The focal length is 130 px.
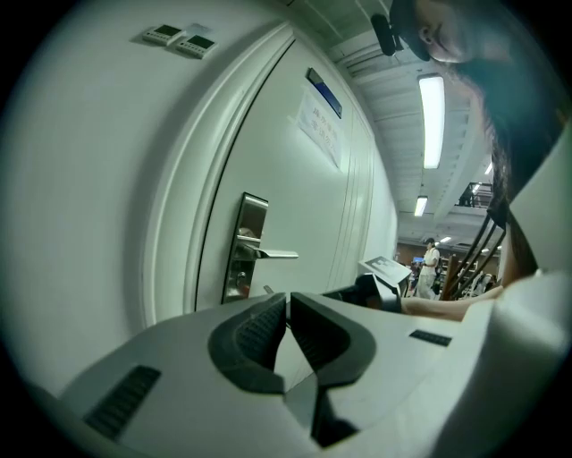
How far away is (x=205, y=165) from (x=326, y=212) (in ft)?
1.459

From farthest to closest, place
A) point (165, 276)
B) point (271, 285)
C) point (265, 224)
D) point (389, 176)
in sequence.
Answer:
point (389, 176), point (271, 285), point (265, 224), point (165, 276)

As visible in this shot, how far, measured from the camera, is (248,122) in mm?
271

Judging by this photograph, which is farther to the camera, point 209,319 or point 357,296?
point 357,296

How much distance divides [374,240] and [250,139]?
55.17 inches

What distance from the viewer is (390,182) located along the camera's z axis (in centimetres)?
173.1

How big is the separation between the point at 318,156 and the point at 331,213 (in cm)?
23.7

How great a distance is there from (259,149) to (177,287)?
14.06 inches

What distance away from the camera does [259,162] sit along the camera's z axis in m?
0.309

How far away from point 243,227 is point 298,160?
0.879 ft

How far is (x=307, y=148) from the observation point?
1.367 ft

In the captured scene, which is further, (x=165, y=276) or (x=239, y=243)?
(x=239, y=243)

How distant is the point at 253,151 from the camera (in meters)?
0.294

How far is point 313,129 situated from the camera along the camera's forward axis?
0.424m

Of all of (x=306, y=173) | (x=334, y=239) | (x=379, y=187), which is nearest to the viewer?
(x=306, y=173)

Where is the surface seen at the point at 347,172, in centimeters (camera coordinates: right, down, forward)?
(30.4, -28.9, 62.8)

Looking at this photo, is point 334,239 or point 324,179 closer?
point 324,179

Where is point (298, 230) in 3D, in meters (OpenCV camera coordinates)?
(0.036, 0.006, 0.432)

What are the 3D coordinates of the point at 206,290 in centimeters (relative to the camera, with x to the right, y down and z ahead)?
(-18.0, 13.6, 25.5)

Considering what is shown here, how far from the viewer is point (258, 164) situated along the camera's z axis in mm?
309

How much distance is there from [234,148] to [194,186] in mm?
125

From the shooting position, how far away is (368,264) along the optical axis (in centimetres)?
18.2

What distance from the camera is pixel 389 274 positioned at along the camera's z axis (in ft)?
0.511
